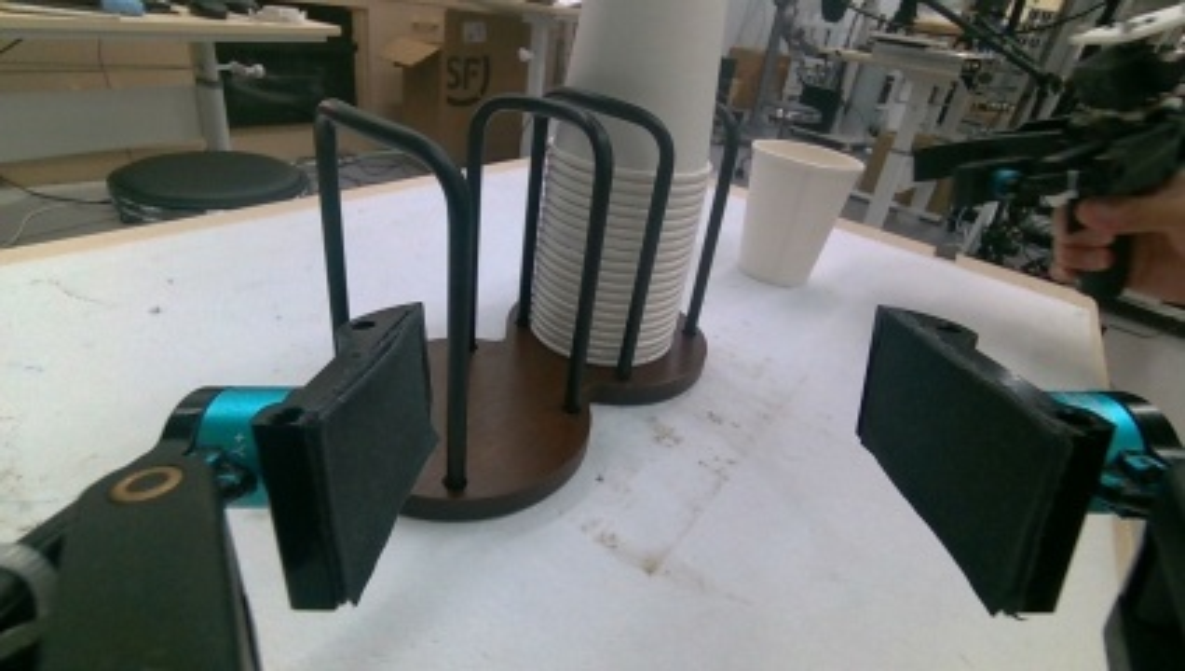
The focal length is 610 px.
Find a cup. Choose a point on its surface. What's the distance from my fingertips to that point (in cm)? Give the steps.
Where the fingertips would meet: pixel (648, 369), depth ≈ 11.2 cm
Cup: pixel (803, 174), depth ≈ 40.7 cm
Forward = object depth − fingertip depth = 40.7 − 11.2 = 29.5 cm
Right of the fingertips ≈ 13.3 cm
Down from the fingertips ≈ -11.4 cm
Total distance = √(forward² + right² + down²) = √(29.5² + 13.3² + (-11.4)²) = 34.3 cm
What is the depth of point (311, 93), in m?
2.57
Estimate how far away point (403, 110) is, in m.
2.84
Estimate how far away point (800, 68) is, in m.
4.20
